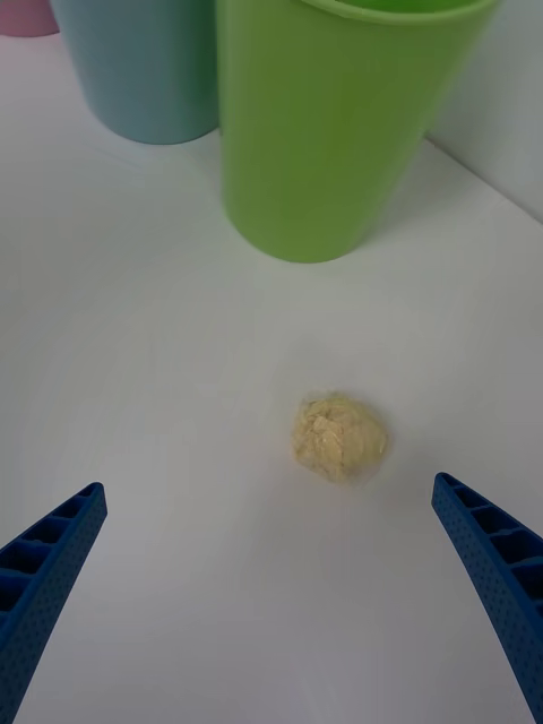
### What's the as-the-crow-flies distance from the trash seen at [339, 439] to pixel [241, 630] (centimetres)?
distance from the trash seen at [339, 439] to pixel [241, 630] is roughly 14.9 cm

### How far is pixel [286, 378] from pixel [161, 706] (centimetres)?
As the crow flies, pixel [286, 378] to pixel [161, 706] is 24.1 cm.

